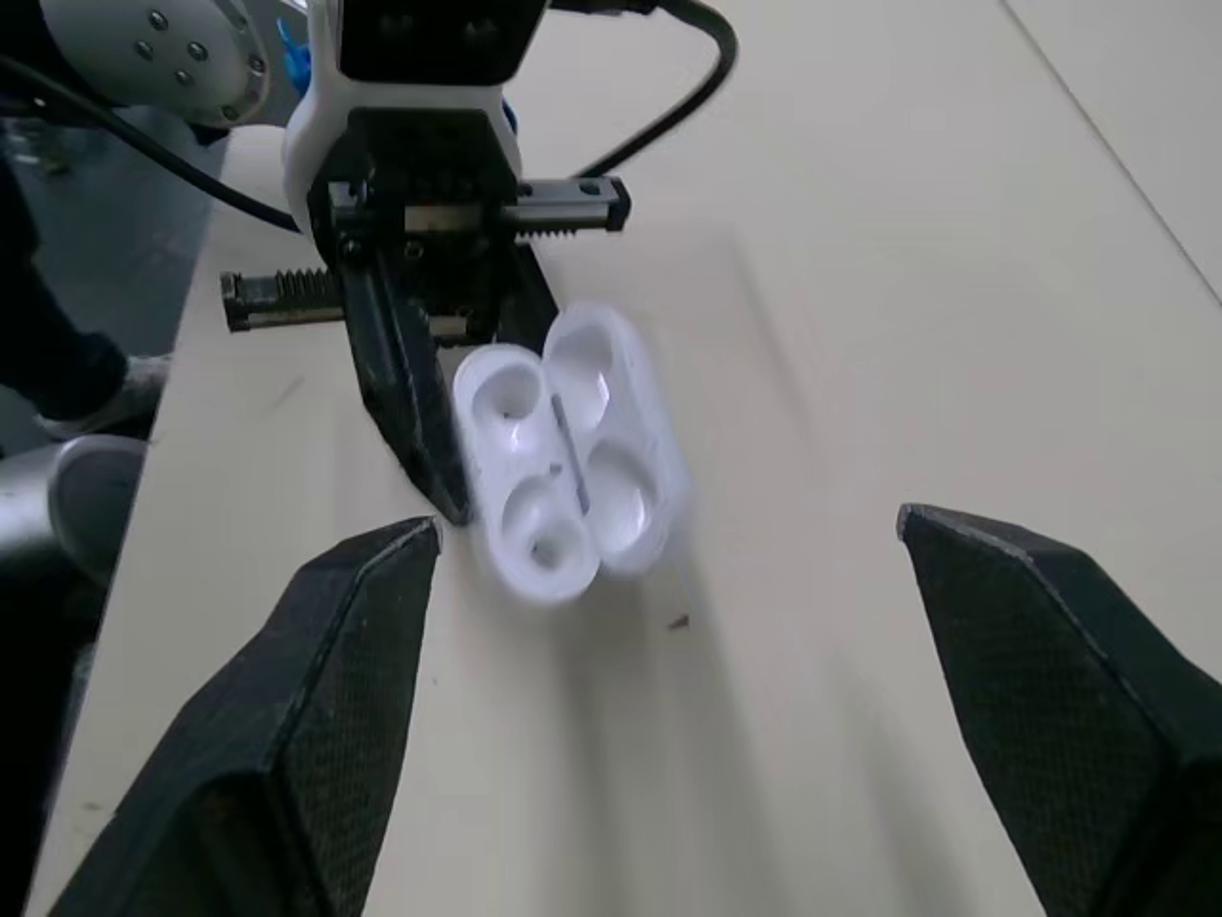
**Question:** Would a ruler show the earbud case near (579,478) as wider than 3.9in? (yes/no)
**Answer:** No.

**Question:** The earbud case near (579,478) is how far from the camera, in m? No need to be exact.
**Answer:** 0.15m.

